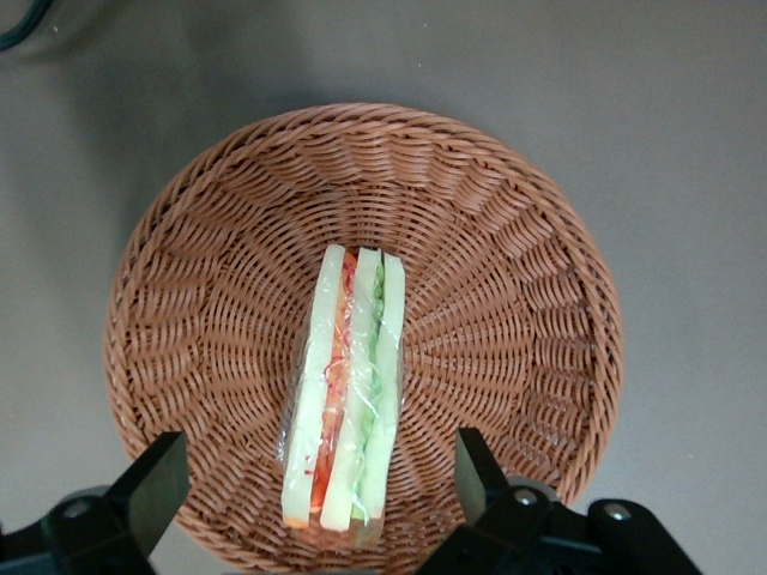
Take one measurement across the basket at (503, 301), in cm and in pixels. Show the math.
Actual span ≈ 28.7 cm
Edges: (106, 339), (621, 339)
Apparent span = 621 − 106 = 515 px
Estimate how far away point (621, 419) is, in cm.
31.9
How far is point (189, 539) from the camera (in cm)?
33.1
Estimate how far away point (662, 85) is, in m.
0.291
